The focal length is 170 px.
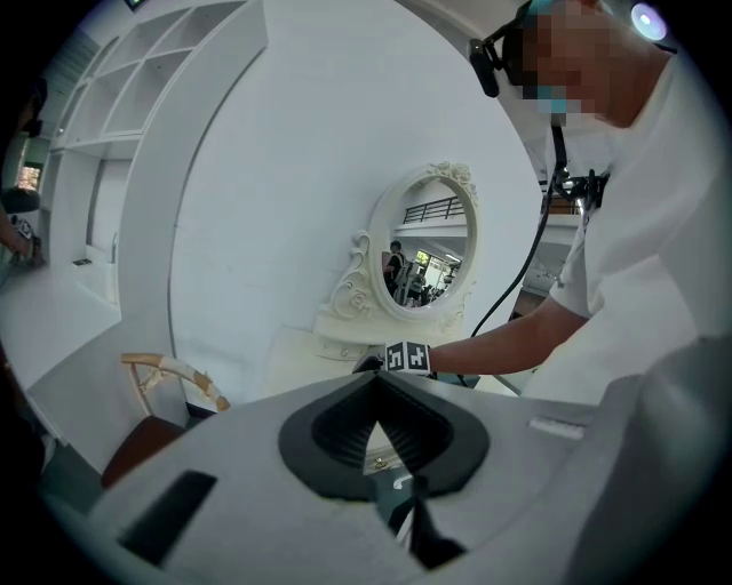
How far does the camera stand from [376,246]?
603 millimetres

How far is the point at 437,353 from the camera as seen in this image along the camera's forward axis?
13.44 inches

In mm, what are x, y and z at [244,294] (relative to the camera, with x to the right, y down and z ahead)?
(-470, 11, 565)

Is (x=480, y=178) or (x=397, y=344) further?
(x=480, y=178)

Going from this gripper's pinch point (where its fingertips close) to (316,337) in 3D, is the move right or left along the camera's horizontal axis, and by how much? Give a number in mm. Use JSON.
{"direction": "left", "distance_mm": 178}

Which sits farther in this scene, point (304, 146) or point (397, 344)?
point (304, 146)

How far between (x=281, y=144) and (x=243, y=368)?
3.004 ft

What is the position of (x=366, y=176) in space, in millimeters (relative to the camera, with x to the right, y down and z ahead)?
(-11, -429, 573)

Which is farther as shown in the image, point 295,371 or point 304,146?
point 304,146

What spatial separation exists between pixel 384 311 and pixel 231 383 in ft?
2.619

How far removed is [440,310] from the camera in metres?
0.801

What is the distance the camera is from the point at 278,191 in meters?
0.508

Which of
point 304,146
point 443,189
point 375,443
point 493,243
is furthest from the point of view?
point 493,243

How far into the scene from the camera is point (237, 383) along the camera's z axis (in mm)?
637

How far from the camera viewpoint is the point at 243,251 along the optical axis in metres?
0.528

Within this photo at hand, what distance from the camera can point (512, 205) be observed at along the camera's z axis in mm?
833

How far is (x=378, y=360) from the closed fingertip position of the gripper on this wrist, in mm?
303

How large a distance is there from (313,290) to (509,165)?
134.7 cm

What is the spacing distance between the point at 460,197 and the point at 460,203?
1.28 inches

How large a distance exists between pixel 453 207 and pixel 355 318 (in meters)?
0.667

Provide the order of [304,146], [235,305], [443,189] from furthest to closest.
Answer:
[443,189], [235,305], [304,146]

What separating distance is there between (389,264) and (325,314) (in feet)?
1.033

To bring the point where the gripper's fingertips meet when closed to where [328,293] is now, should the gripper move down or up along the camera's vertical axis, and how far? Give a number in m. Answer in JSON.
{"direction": "up", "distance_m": 0.046}

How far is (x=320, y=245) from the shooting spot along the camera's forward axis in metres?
0.601

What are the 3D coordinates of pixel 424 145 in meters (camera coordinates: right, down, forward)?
(0.236, -0.624, 0.589)

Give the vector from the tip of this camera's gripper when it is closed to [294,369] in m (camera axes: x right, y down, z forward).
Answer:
(-0.219, 0.168, 0.330)

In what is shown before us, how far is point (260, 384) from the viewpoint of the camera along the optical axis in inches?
26.51
